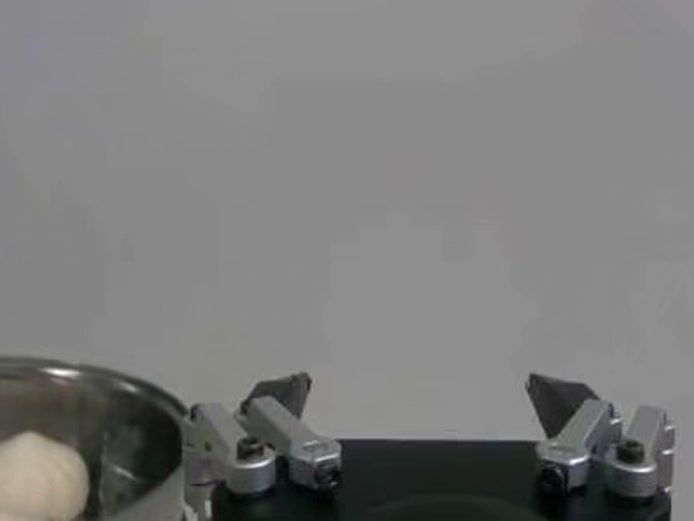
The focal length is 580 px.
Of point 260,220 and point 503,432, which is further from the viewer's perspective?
point 260,220

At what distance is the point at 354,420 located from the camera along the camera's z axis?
0.548m

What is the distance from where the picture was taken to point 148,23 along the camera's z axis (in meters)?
0.675

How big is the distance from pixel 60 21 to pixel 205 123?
0.250m

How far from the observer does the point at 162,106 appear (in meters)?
0.673

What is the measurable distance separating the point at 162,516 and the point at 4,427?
9.63 inches

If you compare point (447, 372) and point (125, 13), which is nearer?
point (447, 372)

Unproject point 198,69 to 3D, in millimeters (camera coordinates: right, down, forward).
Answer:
(-164, -214, 652)

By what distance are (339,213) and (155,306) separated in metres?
0.264

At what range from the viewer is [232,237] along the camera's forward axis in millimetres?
633

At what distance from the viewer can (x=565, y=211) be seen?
445mm

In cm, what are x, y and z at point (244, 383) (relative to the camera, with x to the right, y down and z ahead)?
(-10.6, 12.9, 61.8)

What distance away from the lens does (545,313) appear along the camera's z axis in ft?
1.485

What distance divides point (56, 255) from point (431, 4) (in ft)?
1.790

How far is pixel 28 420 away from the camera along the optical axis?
1.568ft

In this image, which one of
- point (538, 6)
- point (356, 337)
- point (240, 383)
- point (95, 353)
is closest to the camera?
point (538, 6)

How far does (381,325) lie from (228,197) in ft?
0.740

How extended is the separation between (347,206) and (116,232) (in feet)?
1.026

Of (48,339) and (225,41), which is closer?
(225,41)

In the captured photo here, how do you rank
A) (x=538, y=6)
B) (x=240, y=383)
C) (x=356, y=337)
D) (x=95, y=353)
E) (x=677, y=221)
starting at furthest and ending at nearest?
(x=95, y=353)
(x=240, y=383)
(x=356, y=337)
(x=538, y=6)
(x=677, y=221)

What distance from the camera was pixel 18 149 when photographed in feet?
2.490

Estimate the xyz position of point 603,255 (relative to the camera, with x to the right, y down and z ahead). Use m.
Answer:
(0.199, -0.004, 0.429)

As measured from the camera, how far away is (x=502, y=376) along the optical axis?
0.474 meters
